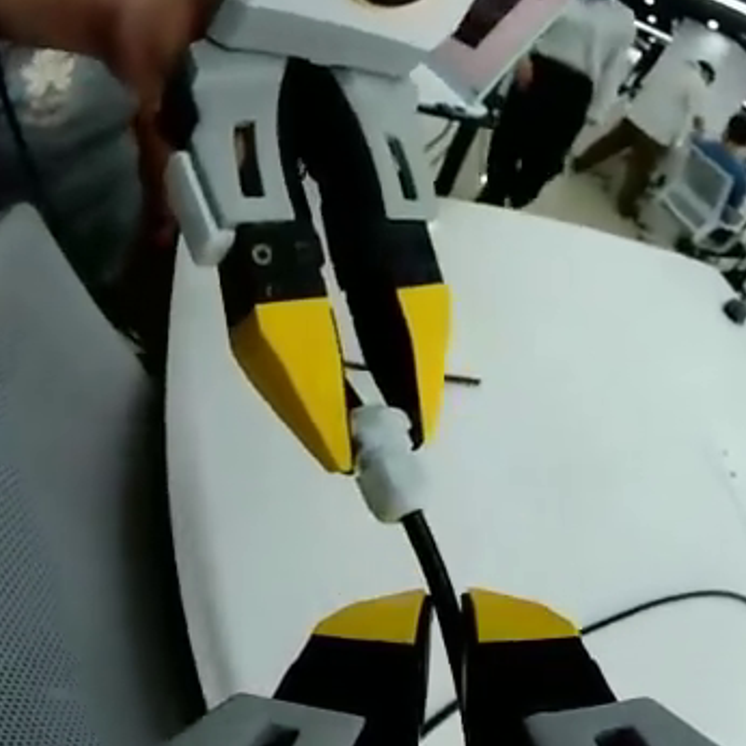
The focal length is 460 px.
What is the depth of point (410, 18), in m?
0.121
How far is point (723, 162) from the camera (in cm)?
219.9
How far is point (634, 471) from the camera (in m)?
0.431
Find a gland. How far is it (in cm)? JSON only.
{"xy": [382, 462], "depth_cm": 12.4}
